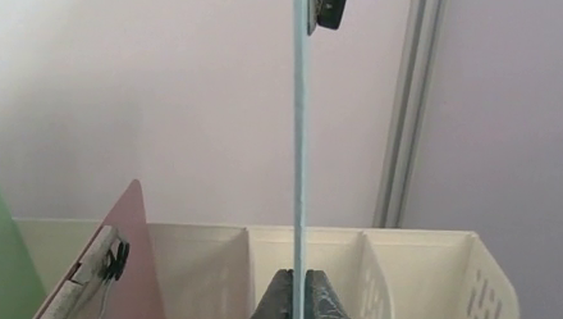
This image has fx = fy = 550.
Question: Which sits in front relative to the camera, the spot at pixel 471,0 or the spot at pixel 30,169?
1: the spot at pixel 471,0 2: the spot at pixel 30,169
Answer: 2

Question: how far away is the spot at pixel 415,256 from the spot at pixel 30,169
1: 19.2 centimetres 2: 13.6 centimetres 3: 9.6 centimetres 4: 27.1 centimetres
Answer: 4

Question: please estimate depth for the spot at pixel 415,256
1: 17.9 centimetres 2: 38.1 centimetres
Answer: 2

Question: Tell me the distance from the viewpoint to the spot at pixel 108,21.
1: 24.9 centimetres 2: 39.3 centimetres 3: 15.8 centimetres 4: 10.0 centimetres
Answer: 2

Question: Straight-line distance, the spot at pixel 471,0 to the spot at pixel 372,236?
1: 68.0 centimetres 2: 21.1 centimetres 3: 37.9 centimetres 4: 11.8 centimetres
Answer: 3

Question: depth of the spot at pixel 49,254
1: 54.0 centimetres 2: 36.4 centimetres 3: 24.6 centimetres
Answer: 2

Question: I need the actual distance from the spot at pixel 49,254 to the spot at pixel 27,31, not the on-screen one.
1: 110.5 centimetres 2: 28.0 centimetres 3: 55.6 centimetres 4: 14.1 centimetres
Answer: 4

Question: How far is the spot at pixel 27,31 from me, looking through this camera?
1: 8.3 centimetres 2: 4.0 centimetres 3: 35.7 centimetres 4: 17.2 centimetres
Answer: 3

